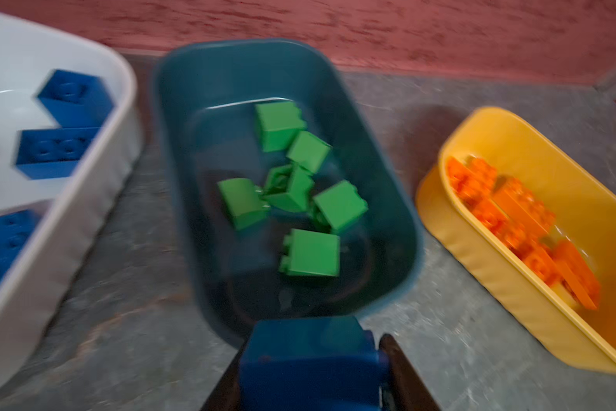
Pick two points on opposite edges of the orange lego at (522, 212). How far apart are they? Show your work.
True size: about 3.4 cm
Opposite edges: (515, 220), (535, 198)
Apparent size = sqrt((535 - 515)^2 + (220 - 198)^2) = 30 px
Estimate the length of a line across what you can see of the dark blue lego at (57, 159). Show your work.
True size: about 3.7 cm
Opposite edges: (56, 129), (58, 177)
Apparent size = sqrt((58 - 56)^2 + (177 - 129)^2) = 48 px
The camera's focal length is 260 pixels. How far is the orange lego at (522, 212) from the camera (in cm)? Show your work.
Distance from the camera = focal length * true size / apparent size = 260 * 3.4 / 30 = 29.5 cm
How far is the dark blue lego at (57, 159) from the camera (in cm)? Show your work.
Distance from the camera = focal length * true size / apparent size = 260 * 3.7 / 48 = 20.0 cm
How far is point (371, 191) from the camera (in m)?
0.24
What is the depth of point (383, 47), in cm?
38.0
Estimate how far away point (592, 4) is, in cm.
38.1
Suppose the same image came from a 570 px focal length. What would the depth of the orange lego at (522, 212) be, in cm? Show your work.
Distance from the camera = focal length * true size / apparent size = 570 * 3.4 / 30 = 64.6 cm
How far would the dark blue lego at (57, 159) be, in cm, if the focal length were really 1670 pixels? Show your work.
Distance from the camera = focal length * true size / apparent size = 1670 * 3.7 / 48 = 128.7 cm
